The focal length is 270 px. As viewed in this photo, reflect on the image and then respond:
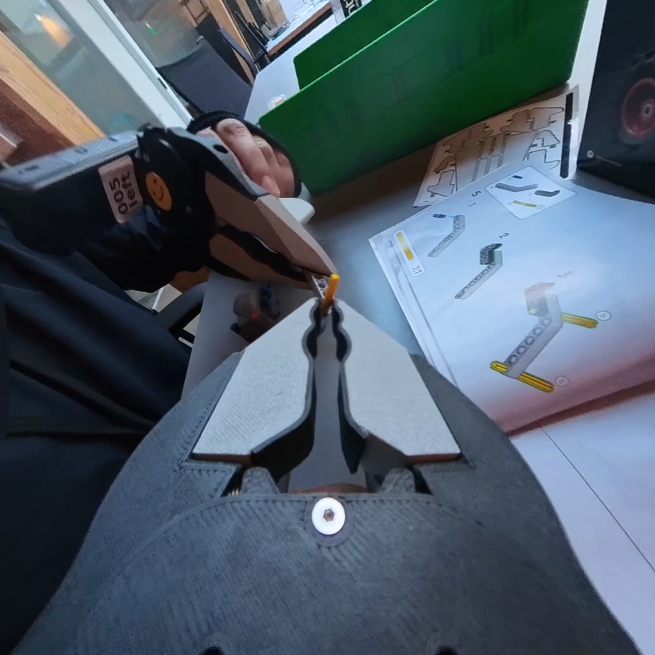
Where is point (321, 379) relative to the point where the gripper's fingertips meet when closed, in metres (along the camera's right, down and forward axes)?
(-0.004, 0.051, 0.044)

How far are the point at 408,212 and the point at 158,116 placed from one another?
4.99 metres

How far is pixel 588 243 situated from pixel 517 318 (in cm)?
5.7

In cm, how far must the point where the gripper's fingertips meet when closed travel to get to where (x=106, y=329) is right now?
27.8

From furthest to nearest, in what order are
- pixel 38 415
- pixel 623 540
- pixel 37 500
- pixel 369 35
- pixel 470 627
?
pixel 369 35 > pixel 38 415 > pixel 37 500 > pixel 623 540 > pixel 470 627

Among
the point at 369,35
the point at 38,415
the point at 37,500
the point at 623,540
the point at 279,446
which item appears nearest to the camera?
the point at 279,446

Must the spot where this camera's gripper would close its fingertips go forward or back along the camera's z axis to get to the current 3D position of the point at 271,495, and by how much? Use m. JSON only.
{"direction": "back", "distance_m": 0.100}

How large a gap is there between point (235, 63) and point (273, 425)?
508.0 cm

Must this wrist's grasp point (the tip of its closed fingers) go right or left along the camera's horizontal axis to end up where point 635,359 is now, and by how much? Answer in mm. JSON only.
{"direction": "right", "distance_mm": 120}

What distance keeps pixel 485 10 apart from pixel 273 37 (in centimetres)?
374.3

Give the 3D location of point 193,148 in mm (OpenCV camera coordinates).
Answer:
(-81, -108, 166)

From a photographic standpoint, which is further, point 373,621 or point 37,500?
point 37,500

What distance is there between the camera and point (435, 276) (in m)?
0.19

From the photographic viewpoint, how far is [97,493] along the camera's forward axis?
0.23m

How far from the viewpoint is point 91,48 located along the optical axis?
3168mm

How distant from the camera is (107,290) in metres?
0.33

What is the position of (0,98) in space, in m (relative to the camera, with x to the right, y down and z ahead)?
(-0.728, -0.509, 0.612)

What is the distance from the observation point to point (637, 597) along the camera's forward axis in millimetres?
88

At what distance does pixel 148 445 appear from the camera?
66 millimetres

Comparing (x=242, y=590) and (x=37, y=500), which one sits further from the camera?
(x=37, y=500)

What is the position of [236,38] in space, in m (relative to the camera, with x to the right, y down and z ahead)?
(-1.234, -3.940, 3.744)

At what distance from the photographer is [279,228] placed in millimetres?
168

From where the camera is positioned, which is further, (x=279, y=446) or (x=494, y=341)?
(x=494, y=341)

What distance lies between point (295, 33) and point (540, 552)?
10.191 ft

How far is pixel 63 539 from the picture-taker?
0.21m

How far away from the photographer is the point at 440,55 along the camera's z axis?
0.23m

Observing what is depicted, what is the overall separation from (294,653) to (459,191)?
278 millimetres
